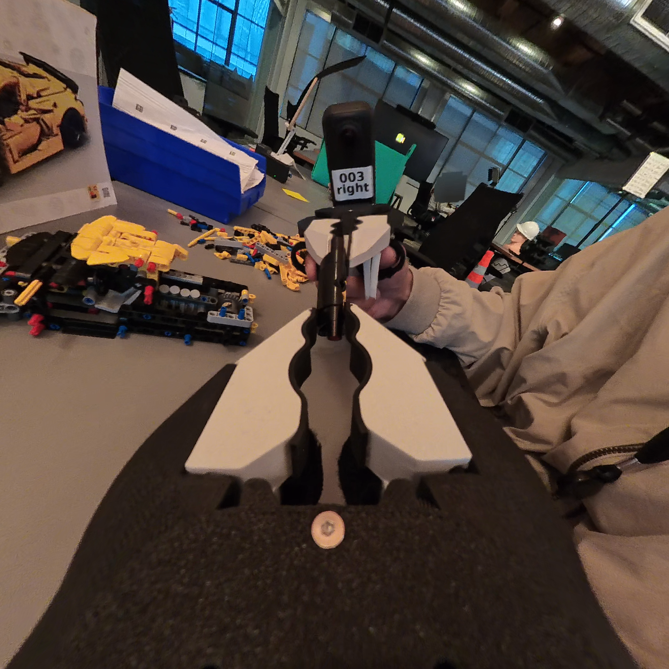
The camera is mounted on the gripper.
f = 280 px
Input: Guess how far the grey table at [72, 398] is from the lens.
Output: roughly 18.0 centimetres
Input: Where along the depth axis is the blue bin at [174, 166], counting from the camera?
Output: roughly 44.3 centimetres
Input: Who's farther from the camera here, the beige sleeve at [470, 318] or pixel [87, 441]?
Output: the beige sleeve at [470, 318]
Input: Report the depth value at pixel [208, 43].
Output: roughly 495.2 centimetres
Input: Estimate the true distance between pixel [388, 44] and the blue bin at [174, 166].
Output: roughly 674.7 centimetres
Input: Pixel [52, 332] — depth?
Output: roughly 20.9 centimetres
